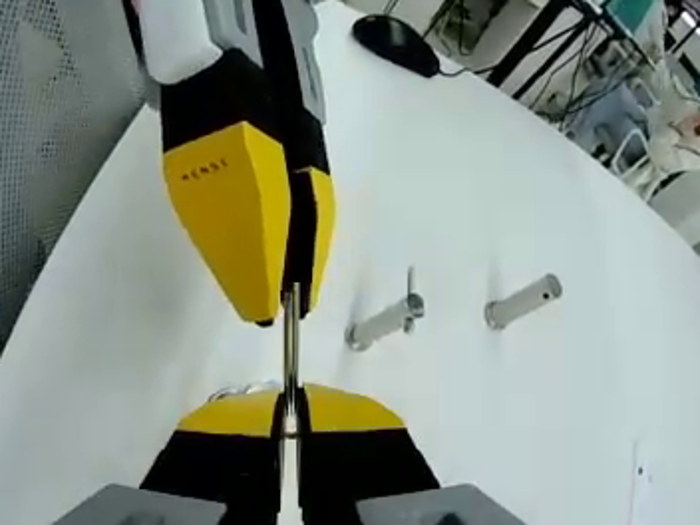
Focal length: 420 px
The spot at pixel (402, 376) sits 26.5 cm from the camera.
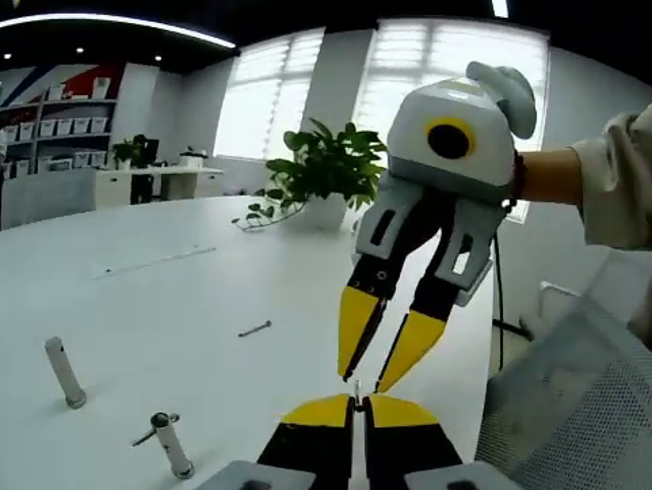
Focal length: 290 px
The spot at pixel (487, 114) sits 11.5 cm from the camera.
